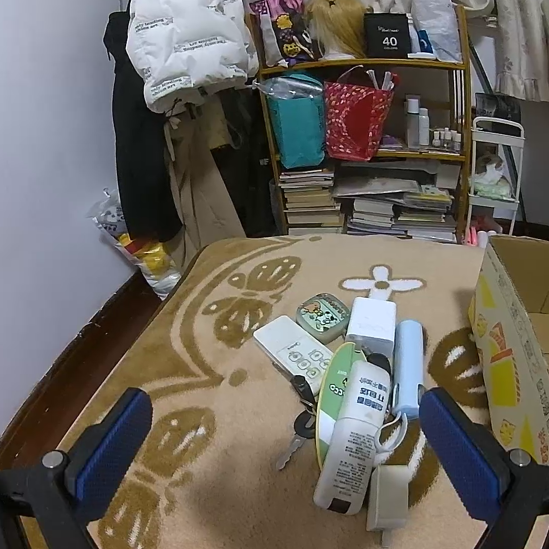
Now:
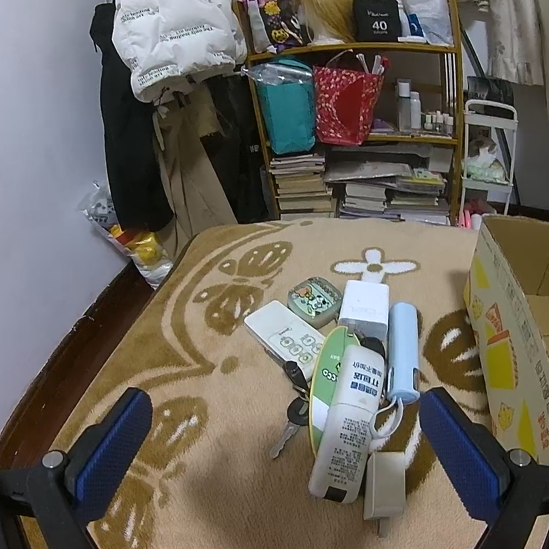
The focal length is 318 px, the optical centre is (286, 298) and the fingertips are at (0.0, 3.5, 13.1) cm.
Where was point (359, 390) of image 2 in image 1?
[365, 405]
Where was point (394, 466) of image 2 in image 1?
[398, 479]
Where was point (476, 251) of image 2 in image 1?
[481, 270]
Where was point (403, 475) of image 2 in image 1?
[406, 488]
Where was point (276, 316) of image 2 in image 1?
[284, 331]
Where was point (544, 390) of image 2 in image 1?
[544, 407]
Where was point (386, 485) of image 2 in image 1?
[390, 497]
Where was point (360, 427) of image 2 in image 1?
[365, 440]
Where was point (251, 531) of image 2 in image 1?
[256, 539]
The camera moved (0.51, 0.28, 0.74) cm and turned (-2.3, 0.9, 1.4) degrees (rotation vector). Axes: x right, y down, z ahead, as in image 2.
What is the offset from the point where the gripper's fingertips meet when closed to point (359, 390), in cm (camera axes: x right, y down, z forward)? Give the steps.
In image 1: (365, 405)
Lens distortion: small
Without the rotation = (365, 405) rotated by (2.3, -0.9, -1.4) degrees = (361, 389)
Parallax in x = 361 - 359 = 2 px, too small to triangulate
Depth: about 25.5 cm
Right of the camera: about 6.2 cm
Down from the camera: about 7.7 cm
From the fingertips = (right, down, depth) - fingertips = (6.2, 7.7, 25.5) - (0.0, 3.5, 13.1) = (6.2, 4.2, 12.4) cm
If I closed now, would that point be between the fingertips? no
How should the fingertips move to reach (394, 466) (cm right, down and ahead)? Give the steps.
In image 1: (398, 479)
Lens distortion: too large to triangulate
Depth: about 19.6 cm
Right of the camera: about 7.8 cm
Down from the camera: about 12.0 cm
From the fingertips = (right, down, depth) - fingertips = (7.8, 12.0, 19.6) - (0.0, 3.5, 13.1) = (7.8, 8.5, 6.5) cm
If I closed now, would that point be between the fingertips? no
